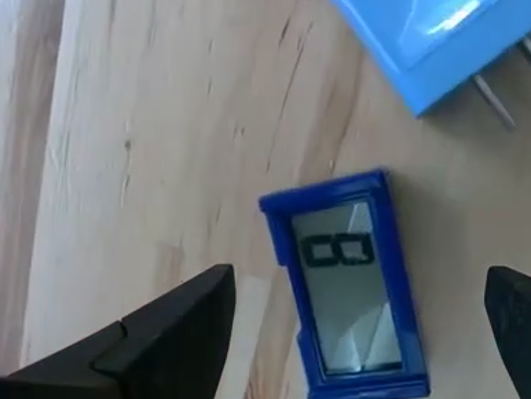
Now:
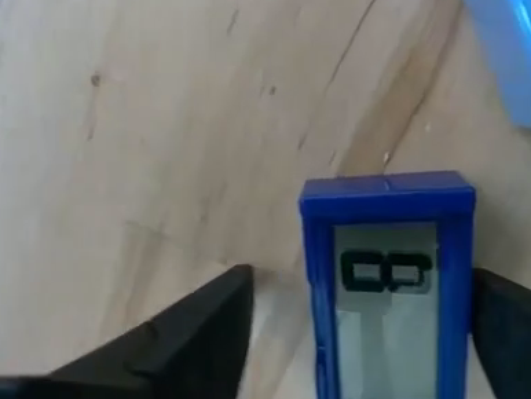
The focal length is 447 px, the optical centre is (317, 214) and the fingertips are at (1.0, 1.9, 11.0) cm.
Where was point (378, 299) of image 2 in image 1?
[336, 272]
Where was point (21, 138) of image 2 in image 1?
[85, 192]
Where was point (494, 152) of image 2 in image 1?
[411, 146]
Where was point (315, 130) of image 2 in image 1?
[276, 155]
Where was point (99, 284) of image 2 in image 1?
[143, 293]
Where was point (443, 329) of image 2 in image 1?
[390, 292]
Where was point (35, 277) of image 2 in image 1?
[99, 293]
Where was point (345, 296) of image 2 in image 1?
[311, 273]
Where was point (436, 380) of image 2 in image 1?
[398, 341]
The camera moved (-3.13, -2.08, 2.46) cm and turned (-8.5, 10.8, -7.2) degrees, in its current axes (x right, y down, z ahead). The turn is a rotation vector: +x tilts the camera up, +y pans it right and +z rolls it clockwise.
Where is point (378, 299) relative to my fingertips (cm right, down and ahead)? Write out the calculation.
Match in image 1: (336, 272)
Lens distortion: small
Without the rotation = (336, 272) rotated by (8.5, -10.8, 7.2) degrees = (248, 202)
Shift in x = 248 - 378 = -130 px
Pixels from centre = 248 - 317 = -69 px
Depth = (focal length · move right - pixels from centre · move ahead) / shift = (447 · (-3.13) - (-69) · 2.46) / (-130) = (-1399.11 - (-169.74)) / (-130) = -1229.37 / (-130) = 9.5 cm
Right of the camera = (x - centre x) · depth / focal length = (378 - 317) · 9.5 / 447 = 1.3 cm
Down from the camera = (y - centre y) · depth / focal length = (299 - 214) · 9.5 / 447 = 1.8 cm
From the fingertips = (right, down, depth) - fingertips = (1.3, 1.8, 9.5) - (1.0, 1.9, 11.0) = (0.3, -0.1, -1.5) cm
Is that point where the fingertips would close? yes
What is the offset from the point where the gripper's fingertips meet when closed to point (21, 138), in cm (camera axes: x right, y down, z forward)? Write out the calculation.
Match in image 1: (85, 192)
Lens distortion: small
Without the rotation = (85, 192) rotated by (8.5, -10.8, 7.2) degrees = (-33, 77)
Shift in y = 77 - 138 = -61 px
Pixels from centre = 77 - 214 = -137 px
Depth = (focal length · move down - pixels from centre · move ahead) / shift = (447 · (-2.08) - (-137) · 2.46) / (-61) = (-929.76 - (-337.02)) / (-61) = -592.74 / (-61) = 9.7 cm
Right of the camera = (x - centre x) · depth / focal length = (21 - 317) · 9.7 / 447 = -6.4 cm
Down from the camera = (y - centre y) · depth / focal length = (138 - 214) · 9.7 / 447 = -1.6 cm
From the fingertips = (right, down, depth) - fingertips = (-6.4, -1.6, 9.7) - (1.0, 1.9, 11.0) = (-7.4, -3.5, -1.3) cm
Is that point where the fingertips would close? no
